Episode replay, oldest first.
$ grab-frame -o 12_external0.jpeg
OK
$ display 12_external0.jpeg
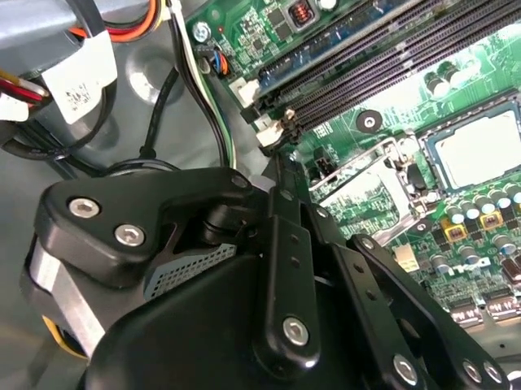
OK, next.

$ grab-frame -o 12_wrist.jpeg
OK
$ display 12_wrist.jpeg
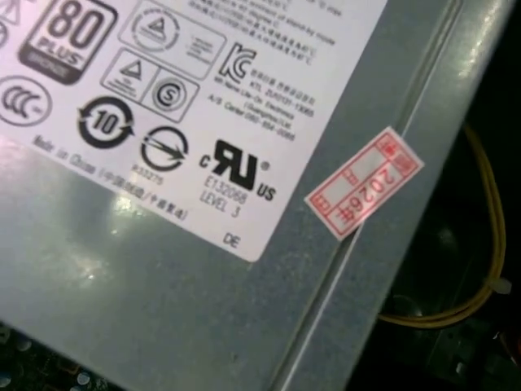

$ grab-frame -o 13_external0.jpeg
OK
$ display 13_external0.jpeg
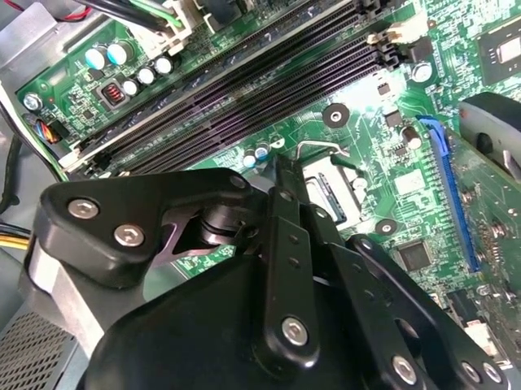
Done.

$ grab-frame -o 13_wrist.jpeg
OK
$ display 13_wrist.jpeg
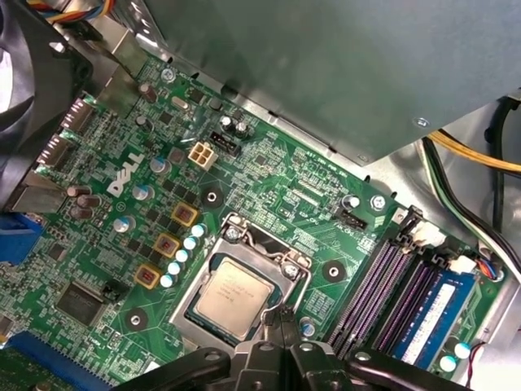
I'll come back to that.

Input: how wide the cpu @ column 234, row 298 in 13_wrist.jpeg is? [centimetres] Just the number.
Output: 3.1
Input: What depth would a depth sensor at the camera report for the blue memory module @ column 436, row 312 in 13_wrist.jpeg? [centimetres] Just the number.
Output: 14.9
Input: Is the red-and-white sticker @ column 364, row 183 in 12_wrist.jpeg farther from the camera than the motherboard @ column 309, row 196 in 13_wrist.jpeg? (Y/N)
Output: N
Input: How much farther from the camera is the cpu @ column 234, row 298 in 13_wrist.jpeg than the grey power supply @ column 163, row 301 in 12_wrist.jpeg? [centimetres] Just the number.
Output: 12.6
